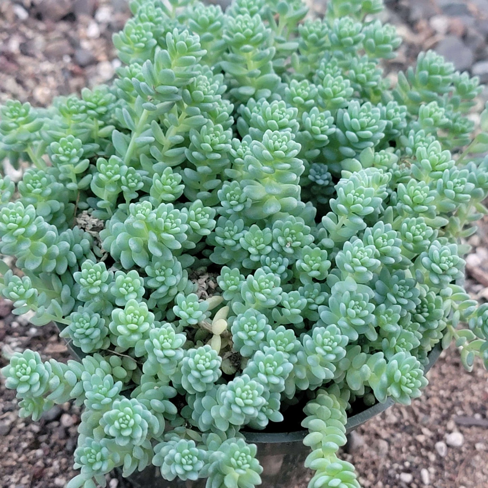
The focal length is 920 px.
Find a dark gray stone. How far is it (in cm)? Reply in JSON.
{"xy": [456, 52], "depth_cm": 57.0}
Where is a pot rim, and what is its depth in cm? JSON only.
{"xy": [350, 421], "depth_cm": 36.2}
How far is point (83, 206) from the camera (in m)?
0.387
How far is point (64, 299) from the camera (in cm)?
36.2
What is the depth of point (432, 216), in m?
0.364
